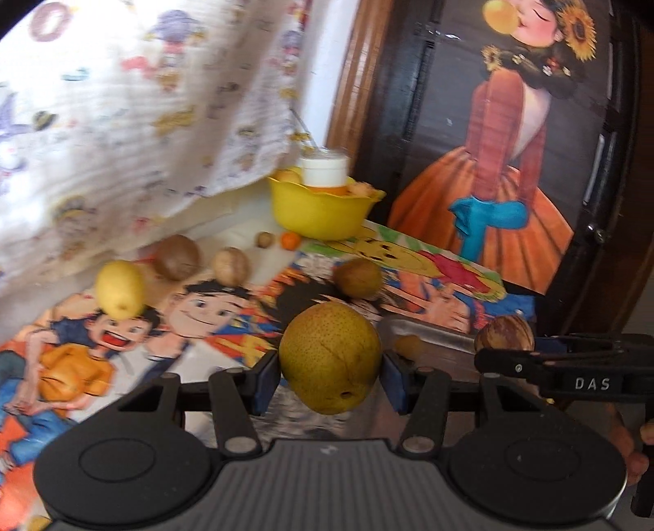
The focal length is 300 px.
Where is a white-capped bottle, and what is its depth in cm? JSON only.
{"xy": [325, 170], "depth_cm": 48.3}
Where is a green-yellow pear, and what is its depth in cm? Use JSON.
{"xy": [329, 355], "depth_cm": 12.7}
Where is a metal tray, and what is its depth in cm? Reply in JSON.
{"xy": [433, 331], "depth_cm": 34.2}
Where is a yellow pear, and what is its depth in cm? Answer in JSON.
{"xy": [121, 294], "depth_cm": 22.8}
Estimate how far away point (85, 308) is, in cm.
23.3
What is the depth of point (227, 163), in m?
0.40
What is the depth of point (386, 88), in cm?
72.8
